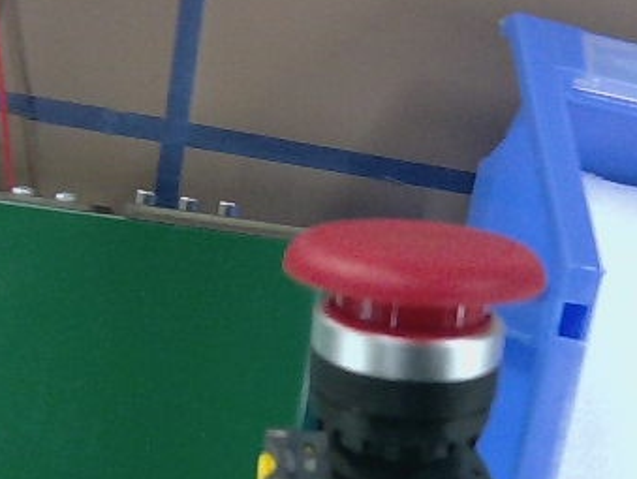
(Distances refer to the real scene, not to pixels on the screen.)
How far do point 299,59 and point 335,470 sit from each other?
26.4cm

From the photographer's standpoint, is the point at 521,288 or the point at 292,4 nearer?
the point at 521,288

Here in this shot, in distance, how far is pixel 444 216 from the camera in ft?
1.279

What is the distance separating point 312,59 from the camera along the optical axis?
37.8 centimetres

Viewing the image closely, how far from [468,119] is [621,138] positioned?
6.9 cm

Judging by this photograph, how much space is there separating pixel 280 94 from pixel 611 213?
148mm

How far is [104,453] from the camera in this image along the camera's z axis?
301 millimetres

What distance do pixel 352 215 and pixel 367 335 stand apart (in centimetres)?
25.4

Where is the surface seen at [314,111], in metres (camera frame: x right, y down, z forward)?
(-0.002, -0.054, 0.379)

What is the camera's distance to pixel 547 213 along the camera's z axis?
0.275 m

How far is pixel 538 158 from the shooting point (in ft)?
0.951

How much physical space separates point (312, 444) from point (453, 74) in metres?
0.271

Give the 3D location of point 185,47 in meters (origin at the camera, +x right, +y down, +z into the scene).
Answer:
(-0.055, -0.079, 0.369)

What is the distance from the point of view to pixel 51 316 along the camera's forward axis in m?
0.297

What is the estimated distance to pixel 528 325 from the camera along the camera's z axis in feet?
0.869

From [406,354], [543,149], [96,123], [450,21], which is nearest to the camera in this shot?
[406,354]

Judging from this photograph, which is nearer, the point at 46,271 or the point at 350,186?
the point at 46,271

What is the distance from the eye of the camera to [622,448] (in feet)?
1.231

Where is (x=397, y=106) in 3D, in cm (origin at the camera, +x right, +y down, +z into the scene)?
(3.4, -5.7, 38.4)

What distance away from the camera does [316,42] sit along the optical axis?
378 millimetres

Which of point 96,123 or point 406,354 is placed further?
point 96,123

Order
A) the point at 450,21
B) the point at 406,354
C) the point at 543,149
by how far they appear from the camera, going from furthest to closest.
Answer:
the point at 450,21 → the point at 543,149 → the point at 406,354
